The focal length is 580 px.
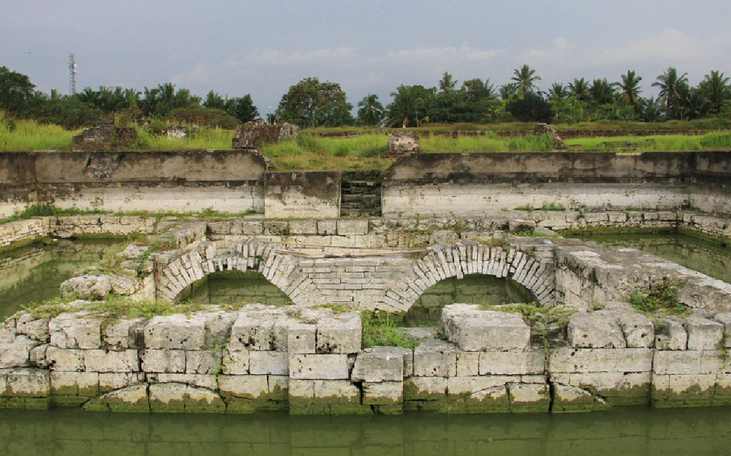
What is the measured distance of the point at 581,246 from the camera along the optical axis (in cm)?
801

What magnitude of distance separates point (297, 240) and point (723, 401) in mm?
6719

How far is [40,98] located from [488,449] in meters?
44.1

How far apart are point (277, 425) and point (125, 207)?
464 inches

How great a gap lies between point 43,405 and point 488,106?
42.9 metres

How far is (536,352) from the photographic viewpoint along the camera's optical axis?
196 inches

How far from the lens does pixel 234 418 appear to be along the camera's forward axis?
5.00 metres

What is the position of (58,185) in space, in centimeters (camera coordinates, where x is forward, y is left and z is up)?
(1506, 804, 111)

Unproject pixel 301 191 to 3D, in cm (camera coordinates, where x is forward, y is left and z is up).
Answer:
(1373, 151, 86)

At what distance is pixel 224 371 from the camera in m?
5.00

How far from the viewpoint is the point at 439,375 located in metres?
4.98

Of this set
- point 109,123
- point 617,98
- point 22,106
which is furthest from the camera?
point 617,98

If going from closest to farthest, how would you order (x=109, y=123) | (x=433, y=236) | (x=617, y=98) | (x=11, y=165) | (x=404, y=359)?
(x=404, y=359) < (x=433, y=236) < (x=11, y=165) < (x=109, y=123) < (x=617, y=98)

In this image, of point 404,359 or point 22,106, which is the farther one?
point 22,106

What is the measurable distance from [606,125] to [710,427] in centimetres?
2964

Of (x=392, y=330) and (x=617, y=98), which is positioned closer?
(x=392, y=330)

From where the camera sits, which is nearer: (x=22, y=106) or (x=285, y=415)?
(x=285, y=415)

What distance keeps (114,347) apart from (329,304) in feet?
6.46

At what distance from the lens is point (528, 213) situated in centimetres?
1471

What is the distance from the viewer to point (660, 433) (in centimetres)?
491

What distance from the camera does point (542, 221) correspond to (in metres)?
14.8

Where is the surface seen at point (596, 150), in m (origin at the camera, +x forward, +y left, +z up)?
(17.69, -6.99, 2.34)

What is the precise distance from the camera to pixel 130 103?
143 ft
